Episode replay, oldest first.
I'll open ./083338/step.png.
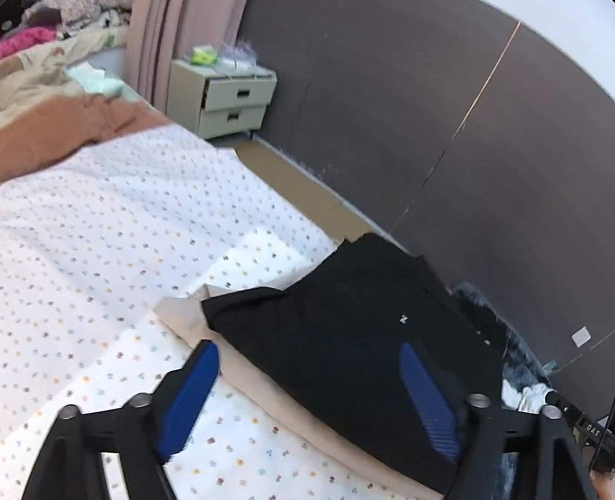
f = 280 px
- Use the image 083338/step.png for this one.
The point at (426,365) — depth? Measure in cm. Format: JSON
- {"estimate_cm": 8.5}
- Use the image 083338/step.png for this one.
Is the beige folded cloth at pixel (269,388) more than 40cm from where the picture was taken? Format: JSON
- {"estimate": false}
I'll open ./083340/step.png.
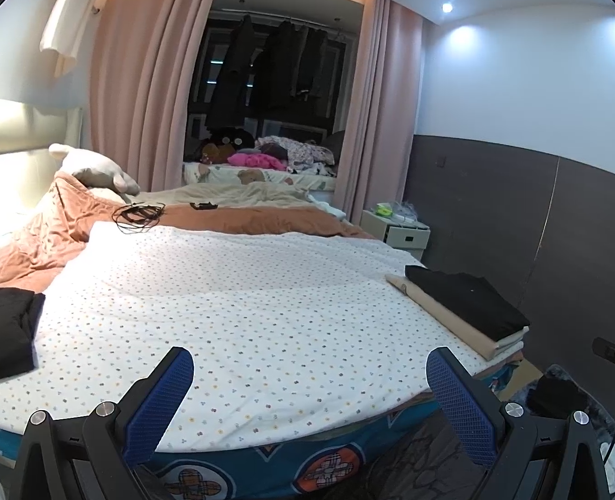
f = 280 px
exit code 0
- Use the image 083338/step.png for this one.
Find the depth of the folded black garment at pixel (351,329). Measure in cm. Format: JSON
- {"estimate_cm": 29.9}
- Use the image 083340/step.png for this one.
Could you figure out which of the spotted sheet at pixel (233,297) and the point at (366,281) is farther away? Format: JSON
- {"estimate": "point at (366,281)"}
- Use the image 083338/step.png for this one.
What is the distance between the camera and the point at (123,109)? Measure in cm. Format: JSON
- {"estimate_cm": 55.4}
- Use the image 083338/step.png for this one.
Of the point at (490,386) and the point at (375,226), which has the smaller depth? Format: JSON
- {"estimate": "point at (490,386)"}
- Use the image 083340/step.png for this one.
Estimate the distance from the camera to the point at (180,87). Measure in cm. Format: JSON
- {"estimate_cm": 147.9}
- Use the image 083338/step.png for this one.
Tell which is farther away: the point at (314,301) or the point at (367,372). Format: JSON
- {"estimate": "point at (314,301)"}
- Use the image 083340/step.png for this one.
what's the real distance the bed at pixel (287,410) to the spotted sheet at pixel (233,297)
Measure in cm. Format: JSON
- {"estimate_cm": 35.7}
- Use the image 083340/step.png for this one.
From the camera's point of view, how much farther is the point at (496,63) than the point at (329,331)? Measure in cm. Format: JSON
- {"estimate_cm": 70.8}
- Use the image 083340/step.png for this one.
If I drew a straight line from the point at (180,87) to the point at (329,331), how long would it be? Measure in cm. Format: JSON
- {"estimate_cm": 178.3}
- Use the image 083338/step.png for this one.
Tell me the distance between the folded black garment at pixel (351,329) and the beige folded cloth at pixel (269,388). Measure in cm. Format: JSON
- {"estimate_cm": 11.2}
